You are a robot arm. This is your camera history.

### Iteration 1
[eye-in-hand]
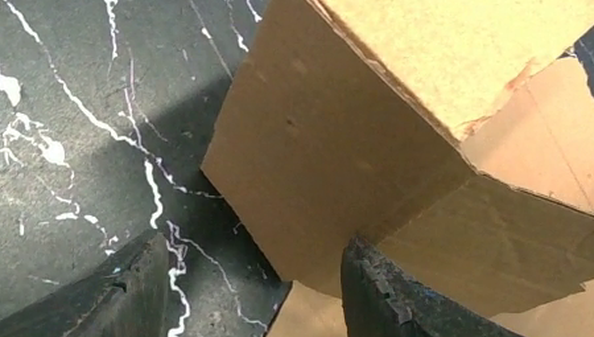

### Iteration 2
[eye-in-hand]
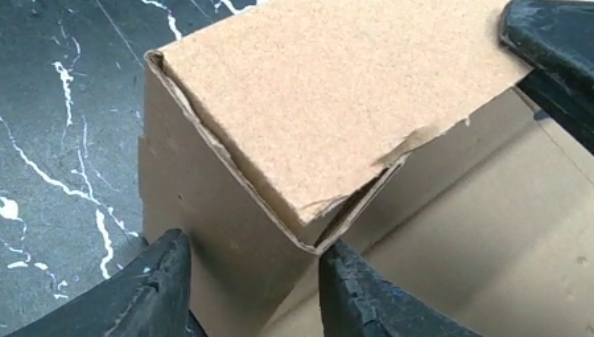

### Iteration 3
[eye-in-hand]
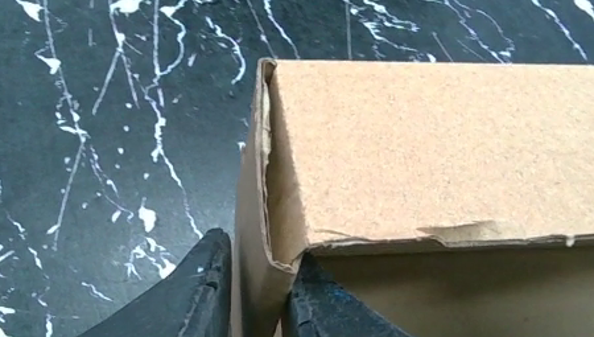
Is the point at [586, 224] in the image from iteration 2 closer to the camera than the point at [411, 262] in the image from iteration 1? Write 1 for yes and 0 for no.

0

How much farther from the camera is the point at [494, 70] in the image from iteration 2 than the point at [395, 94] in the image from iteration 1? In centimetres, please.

2.2cm

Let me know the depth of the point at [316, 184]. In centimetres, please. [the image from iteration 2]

Roughly 10.9cm

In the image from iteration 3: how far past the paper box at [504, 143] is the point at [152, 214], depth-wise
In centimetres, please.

Roughly 8.1cm

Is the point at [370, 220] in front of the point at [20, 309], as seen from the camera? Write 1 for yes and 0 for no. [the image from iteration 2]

0

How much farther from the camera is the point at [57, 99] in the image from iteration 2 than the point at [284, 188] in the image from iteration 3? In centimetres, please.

9.3cm

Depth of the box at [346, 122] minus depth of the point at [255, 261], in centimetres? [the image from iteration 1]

Roughly -6.6cm

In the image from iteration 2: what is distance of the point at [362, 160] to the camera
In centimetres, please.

Roughly 11.4cm

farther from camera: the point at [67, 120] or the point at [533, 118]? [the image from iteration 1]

The point at [533, 118]

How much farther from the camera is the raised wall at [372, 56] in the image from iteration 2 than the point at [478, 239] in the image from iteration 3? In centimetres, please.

2.8cm

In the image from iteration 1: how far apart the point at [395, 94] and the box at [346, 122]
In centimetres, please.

Roughly 1.6cm

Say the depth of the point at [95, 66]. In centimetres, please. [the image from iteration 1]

Roughly 17.6cm

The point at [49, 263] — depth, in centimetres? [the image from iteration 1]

Roughly 15.7cm

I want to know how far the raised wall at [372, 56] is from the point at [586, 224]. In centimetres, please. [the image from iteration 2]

Roughly 16.5cm

